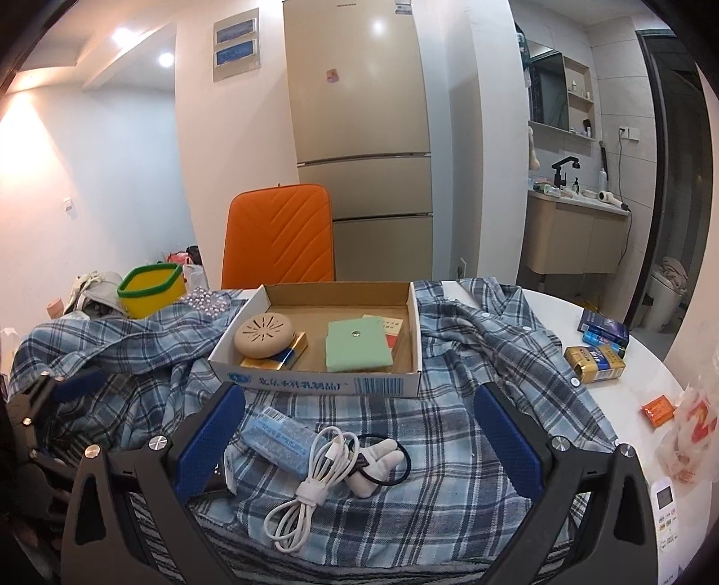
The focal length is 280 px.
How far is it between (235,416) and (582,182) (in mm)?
2105

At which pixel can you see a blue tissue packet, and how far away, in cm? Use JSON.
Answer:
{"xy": [281, 439], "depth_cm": 21.0}

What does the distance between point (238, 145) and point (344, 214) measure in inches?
36.48

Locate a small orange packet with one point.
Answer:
[659,414]

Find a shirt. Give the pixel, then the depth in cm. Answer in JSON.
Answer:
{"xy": [485, 360], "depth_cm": 30.1}

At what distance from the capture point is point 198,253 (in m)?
2.633

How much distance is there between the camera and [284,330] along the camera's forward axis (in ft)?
1.072

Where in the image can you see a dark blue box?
(605, 329)

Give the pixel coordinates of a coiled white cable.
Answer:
(310, 491)

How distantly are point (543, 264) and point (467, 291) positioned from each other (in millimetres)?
1059

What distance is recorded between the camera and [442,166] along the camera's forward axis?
1.400 metres

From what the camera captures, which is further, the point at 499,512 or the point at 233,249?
the point at 233,249

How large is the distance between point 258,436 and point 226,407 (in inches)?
6.00

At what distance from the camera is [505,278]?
125.0cm

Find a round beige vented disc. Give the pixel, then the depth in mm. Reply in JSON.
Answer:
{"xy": [264, 336], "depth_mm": 322}

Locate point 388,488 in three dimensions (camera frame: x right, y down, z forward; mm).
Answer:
(23, 145, 181)

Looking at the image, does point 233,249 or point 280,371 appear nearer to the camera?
point 280,371

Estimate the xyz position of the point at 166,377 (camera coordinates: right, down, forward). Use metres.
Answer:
(-0.257, 0.098, 0.292)

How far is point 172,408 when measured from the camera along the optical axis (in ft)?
0.803

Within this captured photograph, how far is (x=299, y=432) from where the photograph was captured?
218 millimetres

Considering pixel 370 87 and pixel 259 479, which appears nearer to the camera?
pixel 259 479

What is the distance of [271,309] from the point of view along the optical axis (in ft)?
1.433

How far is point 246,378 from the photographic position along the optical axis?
287 millimetres
